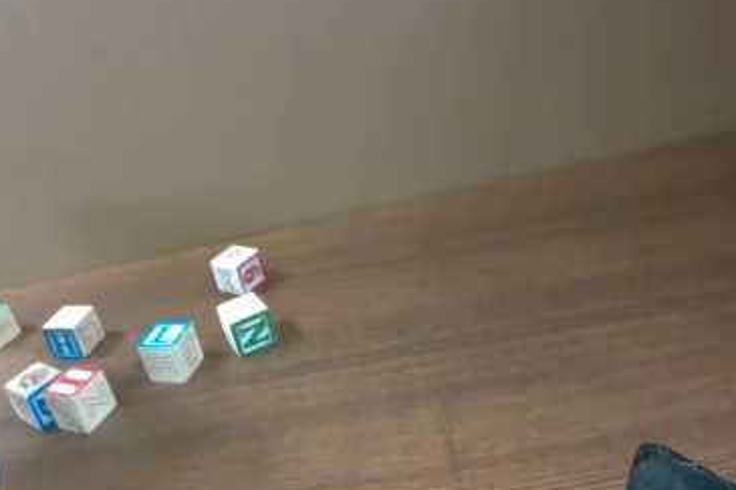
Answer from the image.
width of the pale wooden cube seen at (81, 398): 4cm
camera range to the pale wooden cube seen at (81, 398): 41cm
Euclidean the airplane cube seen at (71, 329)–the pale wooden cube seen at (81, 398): 9cm
